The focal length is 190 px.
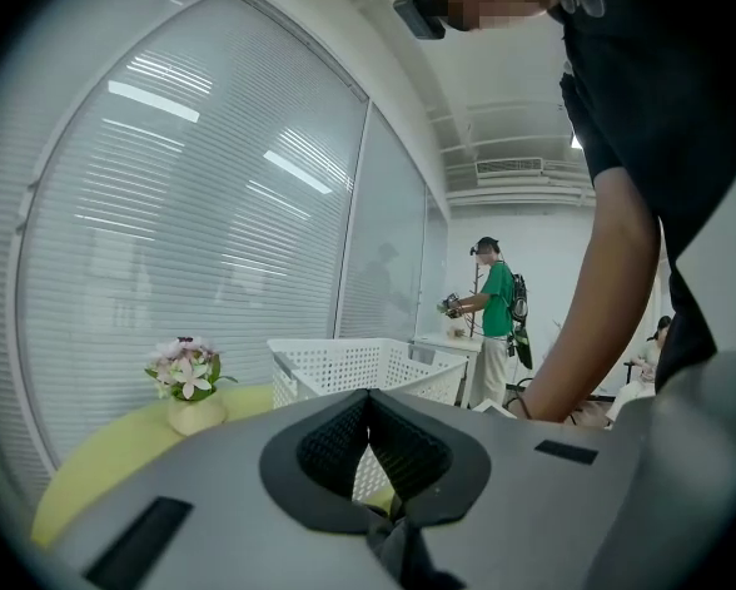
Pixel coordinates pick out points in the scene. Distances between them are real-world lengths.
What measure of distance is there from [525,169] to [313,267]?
2.794 metres

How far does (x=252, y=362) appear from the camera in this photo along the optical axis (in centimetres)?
58.4

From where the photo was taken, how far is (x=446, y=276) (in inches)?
105.29

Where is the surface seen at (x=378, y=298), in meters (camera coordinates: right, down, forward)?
(0.067, 0.024, 1.178)

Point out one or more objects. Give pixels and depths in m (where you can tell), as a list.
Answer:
- basket (341, 363): 0.455 m
- small flower pot (192, 387)

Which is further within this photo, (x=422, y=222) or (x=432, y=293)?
(x=432, y=293)

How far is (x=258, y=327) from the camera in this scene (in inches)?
23.69

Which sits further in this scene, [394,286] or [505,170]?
[505,170]

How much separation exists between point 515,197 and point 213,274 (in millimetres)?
3270

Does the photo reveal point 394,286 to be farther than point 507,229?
No

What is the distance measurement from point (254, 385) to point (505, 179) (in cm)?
322.0

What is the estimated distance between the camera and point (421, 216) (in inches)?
67.58

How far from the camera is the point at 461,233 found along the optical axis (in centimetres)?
273.9

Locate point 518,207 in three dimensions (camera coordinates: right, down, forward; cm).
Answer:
(234.1, -136.8, 232.3)

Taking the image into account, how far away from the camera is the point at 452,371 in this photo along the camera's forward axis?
1.082ft

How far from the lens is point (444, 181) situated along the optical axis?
2.462 meters

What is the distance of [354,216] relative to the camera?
36.50 inches

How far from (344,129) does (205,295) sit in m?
1.027
